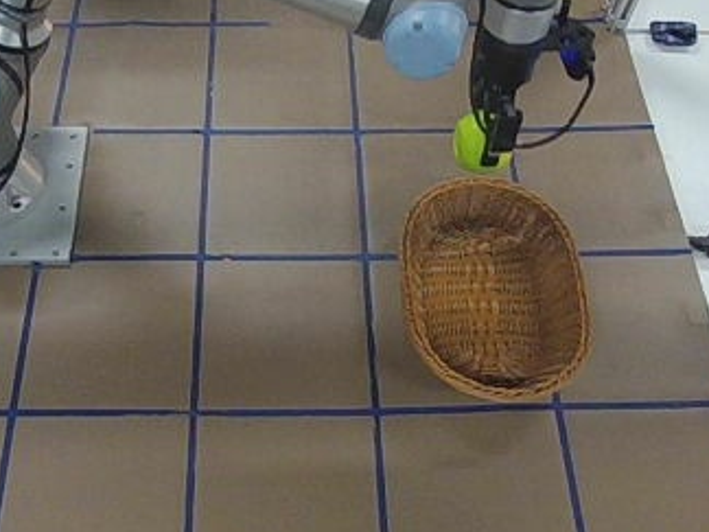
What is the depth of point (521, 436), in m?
1.044
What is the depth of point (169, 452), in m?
1.038
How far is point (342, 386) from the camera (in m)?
1.084
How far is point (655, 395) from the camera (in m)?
1.067
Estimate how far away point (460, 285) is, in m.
1.139
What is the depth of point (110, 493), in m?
1.013
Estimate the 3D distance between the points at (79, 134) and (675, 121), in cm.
102.0
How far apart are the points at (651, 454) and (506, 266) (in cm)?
31.4
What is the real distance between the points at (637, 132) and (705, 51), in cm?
34.9
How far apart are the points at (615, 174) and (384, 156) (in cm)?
36.2
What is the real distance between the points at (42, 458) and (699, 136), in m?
1.194
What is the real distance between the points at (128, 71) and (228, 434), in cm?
67.5
